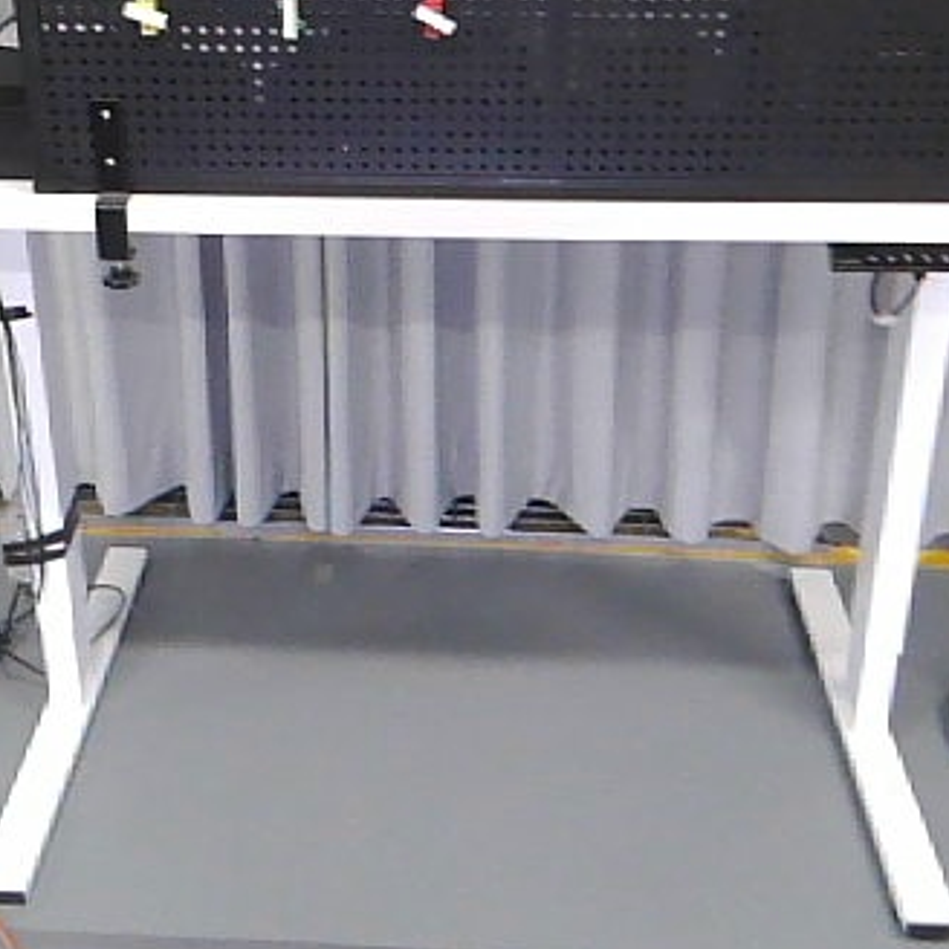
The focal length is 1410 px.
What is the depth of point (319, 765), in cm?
183.8
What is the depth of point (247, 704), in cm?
197.3
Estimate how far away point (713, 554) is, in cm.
222.6
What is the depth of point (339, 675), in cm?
200.7
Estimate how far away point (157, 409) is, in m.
2.28
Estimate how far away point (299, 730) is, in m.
1.92
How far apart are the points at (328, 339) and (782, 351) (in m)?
0.67
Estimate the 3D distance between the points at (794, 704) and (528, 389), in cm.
60.7
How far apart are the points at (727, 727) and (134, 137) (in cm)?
117.9
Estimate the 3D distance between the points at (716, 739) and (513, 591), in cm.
41.7
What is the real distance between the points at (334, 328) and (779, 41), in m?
0.97
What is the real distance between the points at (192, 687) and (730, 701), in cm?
74.7
